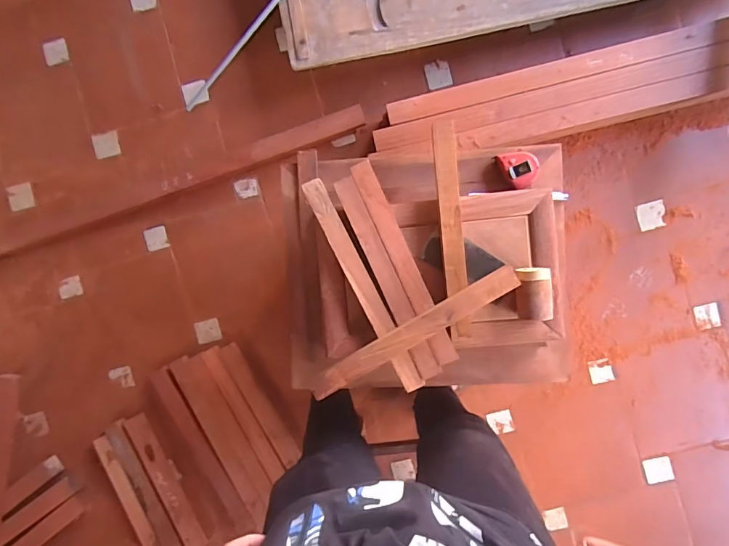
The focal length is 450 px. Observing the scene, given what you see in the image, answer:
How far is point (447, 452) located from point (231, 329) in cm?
82.7

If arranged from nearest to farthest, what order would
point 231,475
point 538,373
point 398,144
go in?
1. point 538,373
2. point 398,144
3. point 231,475

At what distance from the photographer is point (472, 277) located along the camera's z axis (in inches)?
28.05

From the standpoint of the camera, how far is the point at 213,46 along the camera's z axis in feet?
4.301

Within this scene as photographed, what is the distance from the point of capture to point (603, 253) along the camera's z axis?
4.010 feet

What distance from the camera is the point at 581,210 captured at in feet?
4.053

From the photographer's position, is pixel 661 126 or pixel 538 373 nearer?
pixel 538 373

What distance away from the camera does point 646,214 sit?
1.218m

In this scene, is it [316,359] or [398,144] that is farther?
[398,144]

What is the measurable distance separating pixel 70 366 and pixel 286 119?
3.270 feet

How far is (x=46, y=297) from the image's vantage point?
1381mm

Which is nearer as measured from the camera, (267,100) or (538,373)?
(538,373)

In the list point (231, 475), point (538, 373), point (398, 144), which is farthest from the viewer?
point (231, 475)

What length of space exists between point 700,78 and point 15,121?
1.922 metres

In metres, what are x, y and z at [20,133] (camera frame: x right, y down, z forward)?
(-1.066, -0.433, 1.395)

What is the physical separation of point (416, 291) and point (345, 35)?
0.811 m

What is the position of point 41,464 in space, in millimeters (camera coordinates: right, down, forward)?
(-959, 568, 1337)

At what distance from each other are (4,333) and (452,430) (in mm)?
1454

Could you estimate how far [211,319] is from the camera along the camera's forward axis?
133.1 cm

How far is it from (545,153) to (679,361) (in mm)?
851

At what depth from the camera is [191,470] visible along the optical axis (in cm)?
132.0

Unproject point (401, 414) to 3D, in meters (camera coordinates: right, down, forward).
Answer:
(0.102, 0.396, 1.255)

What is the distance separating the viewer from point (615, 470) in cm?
124.7
